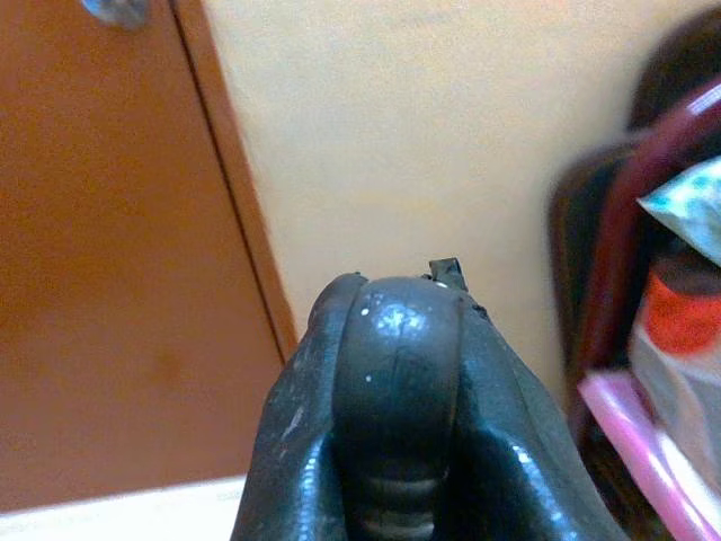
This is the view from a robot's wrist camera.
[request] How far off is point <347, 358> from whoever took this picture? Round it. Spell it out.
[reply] Six centimetres.
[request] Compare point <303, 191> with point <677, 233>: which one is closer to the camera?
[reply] Point <677, 233>.
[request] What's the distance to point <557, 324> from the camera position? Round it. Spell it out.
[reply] Seventy-eight centimetres.
